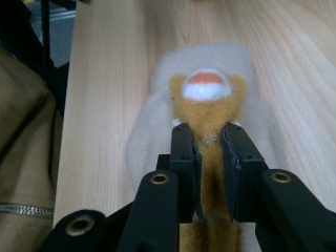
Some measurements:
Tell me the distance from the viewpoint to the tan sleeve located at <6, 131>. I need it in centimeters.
about 22.0 centimeters
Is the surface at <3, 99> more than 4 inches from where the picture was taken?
yes
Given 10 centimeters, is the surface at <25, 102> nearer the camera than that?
no
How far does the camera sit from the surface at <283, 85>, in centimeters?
about 18.6 centimeters
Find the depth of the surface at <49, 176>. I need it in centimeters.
about 21.9 centimeters
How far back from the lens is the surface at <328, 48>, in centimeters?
about 19.2 centimeters
